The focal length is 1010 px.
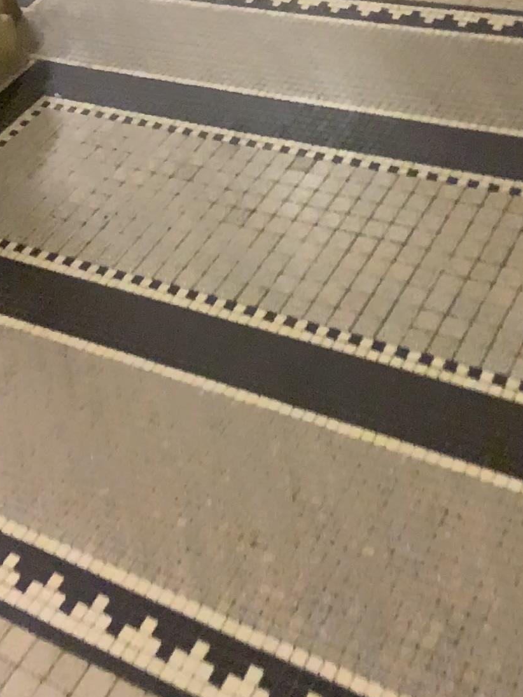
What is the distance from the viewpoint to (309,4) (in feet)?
7.74

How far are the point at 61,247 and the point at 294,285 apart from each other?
484mm

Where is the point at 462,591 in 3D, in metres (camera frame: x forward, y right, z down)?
(1.27, 0.25, 0.30)

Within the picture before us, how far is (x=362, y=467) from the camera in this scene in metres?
1.43

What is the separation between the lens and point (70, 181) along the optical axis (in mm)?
2062

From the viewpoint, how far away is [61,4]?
8.66 ft

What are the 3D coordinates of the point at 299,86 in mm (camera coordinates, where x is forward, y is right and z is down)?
(2137, 82, -564)

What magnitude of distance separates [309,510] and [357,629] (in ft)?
0.61

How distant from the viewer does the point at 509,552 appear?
1.29 metres

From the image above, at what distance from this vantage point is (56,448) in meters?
1.58

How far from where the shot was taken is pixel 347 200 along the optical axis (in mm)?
1838

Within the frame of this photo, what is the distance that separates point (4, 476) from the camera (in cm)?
156

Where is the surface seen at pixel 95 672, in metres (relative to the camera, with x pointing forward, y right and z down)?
(1.32, -0.21, 0.40)

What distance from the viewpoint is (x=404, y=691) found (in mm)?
1215

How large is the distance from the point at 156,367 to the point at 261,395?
0.19m
